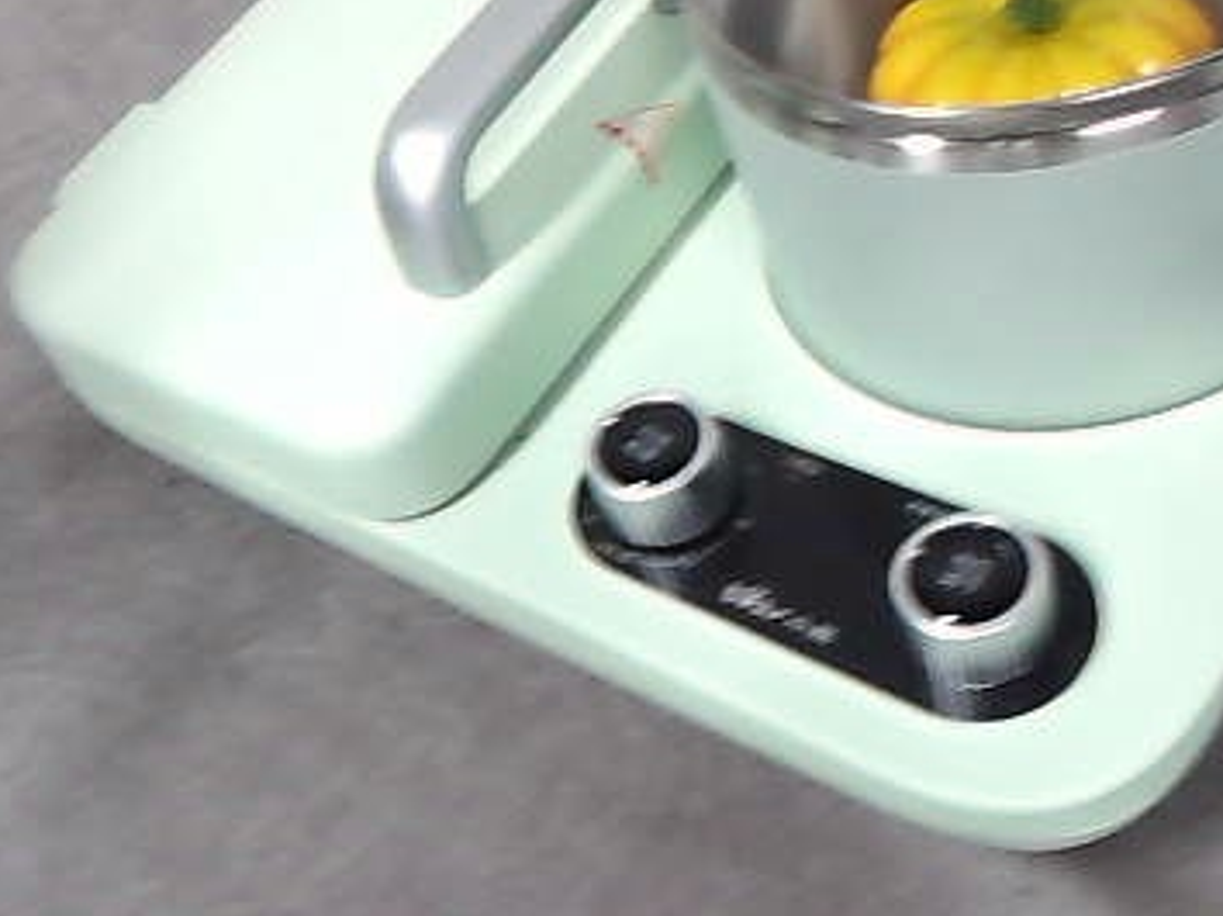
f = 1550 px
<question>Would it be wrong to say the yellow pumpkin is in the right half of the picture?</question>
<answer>no</answer>
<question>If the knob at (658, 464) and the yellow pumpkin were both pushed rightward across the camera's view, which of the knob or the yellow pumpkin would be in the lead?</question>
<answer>the yellow pumpkin</answer>
